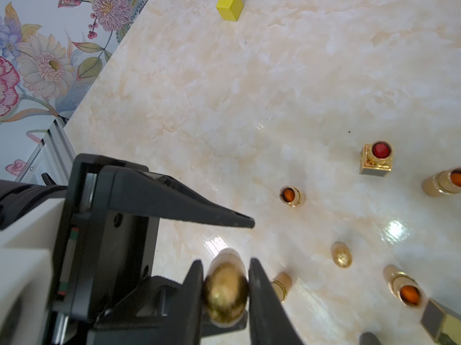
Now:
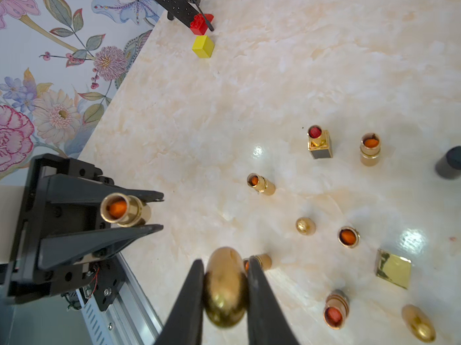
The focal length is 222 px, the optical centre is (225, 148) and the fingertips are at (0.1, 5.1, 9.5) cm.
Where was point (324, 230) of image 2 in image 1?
[361, 261]
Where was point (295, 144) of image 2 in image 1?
[336, 151]
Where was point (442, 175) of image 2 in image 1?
out of view
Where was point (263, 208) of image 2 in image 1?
[288, 220]
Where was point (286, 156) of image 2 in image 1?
[324, 164]
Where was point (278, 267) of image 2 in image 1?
[298, 291]
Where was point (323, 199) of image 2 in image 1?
[365, 224]
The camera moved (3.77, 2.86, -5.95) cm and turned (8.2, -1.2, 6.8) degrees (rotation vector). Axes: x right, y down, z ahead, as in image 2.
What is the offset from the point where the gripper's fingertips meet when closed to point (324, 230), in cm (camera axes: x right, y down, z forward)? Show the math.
Match in image 1: (361, 261)
Lens distortion: small
Without the rotation = (361, 261) rotated by (-8.2, 1.2, -6.8) degrees = (395, 287)
Disparity in x = 395 - 324 = 71 px
Pixels from centre = 395 - 225 = 170 px
Depth = (focal length × move right - pixels from centre × move ahead) / disparity = (222 × 3.77 - 170 × (-5.95)) / 71 = (836.94 - (-1011.5)) / 71 = 1848.44 / 71 = 26.0 cm
Right of the camera ≈ 11.7 cm
Down from the camera ≈ 9.0 cm
From the fingertips = (right, down, depth) - fingertips = (11.7, 9.0, 26.0) - (0.1, 5.1, 9.5) = (11.6, 3.9, 16.5) cm
Is that point where the fingertips would close? no
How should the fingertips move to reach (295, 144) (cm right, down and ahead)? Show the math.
Match in image 1: (336, 151)
Lens distortion: small
Without the rotation = (336, 151) rotated by (-8.2, 1.2, -6.8) degrees = (344, 169)
Disparity in x = 344 - 295 = 49 px
Pixels from centre = 344 - 225 = 119 px
Depth = (focal length × move right - pixels from centre × move ahead) / disparity = (222 × 3.77 - 119 × (-5.95)) / 49 = (836.94 - (-708.05)) / 49 = 1544.99 / 49 = 31.5 cm
Right of the camera = (x - centre x) × depth / focal length = (295 - 225) × 31.5 / 222 = 9.9 cm
Down from the camera = (y - centre y) × depth / focal length = (144 - 148) × 31.5 / 222 = -0.6 cm
From the fingertips = (right, down, depth) - fingertips = (9.9, -0.6, 31.5) - (0.1, 5.1, 9.5) = (9.8, -5.7, 22.0) cm
Is that point where the fingertips would close? no
